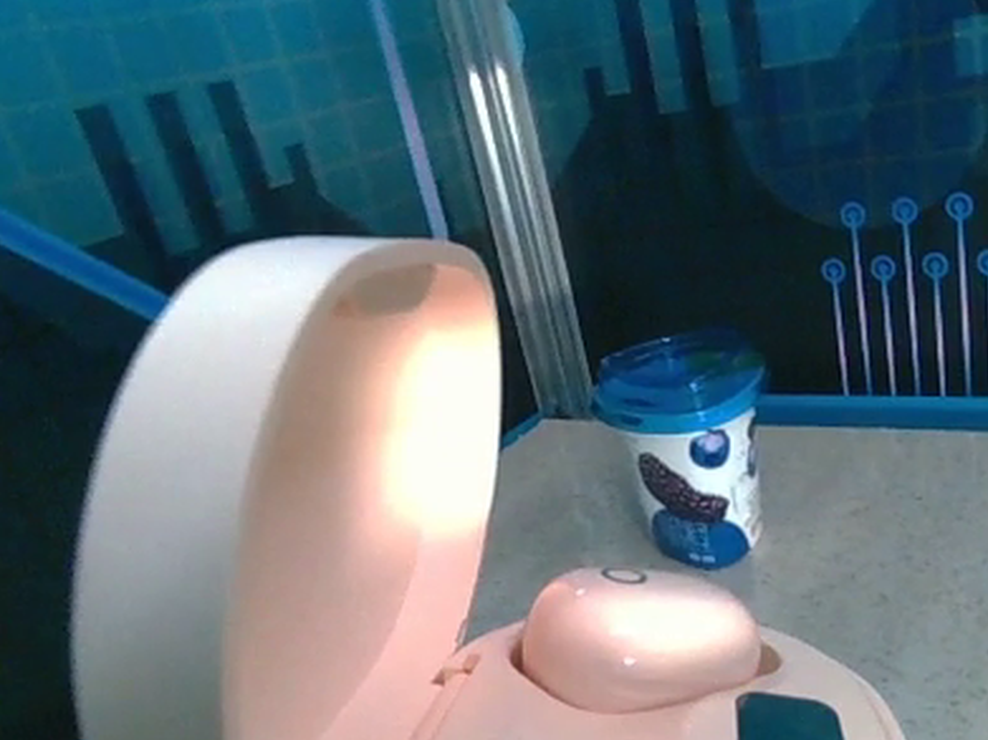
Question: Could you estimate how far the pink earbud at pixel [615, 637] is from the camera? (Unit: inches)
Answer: That's 3.1in.

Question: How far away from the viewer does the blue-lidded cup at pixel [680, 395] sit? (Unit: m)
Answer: Looks like 0.498m.

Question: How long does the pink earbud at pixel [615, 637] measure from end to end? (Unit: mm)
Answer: I'd guess 20mm.

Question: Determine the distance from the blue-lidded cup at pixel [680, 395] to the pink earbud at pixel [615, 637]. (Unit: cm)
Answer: They're about 42.4cm apart.

